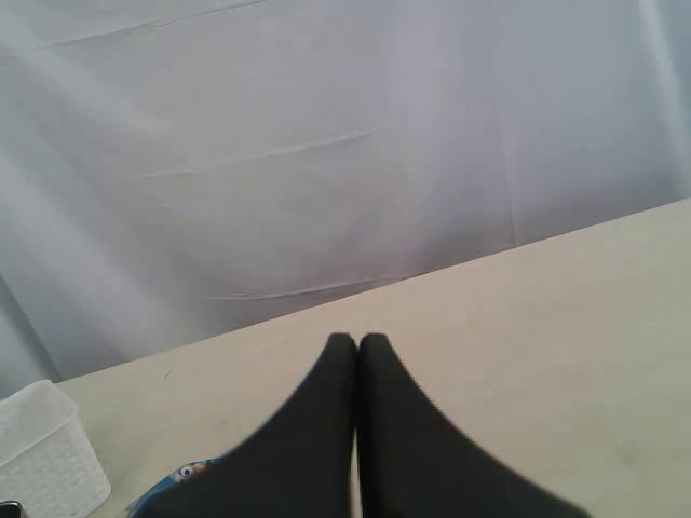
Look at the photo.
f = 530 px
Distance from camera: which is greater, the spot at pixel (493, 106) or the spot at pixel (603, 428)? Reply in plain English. Out of the spot at pixel (493, 106) and the spot at pixel (603, 428), the one further from the camera is the spot at pixel (493, 106).
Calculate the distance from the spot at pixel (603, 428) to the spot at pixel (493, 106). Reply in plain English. The actual distance between the spot at pixel (603, 428) and the spot at pixel (493, 106) is close to 56.0 cm.
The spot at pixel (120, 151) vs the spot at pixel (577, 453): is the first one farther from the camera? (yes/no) yes
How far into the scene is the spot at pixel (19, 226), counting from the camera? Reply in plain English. The spot at pixel (19, 226) sits 93.4 cm from the camera.
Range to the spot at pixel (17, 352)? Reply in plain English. As far as I can tell, the spot at pixel (17, 352) is 102.9 cm from the camera.
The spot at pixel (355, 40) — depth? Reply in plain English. Looking through the camera, the spot at pixel (355, 40) is about 80.2 cm away.
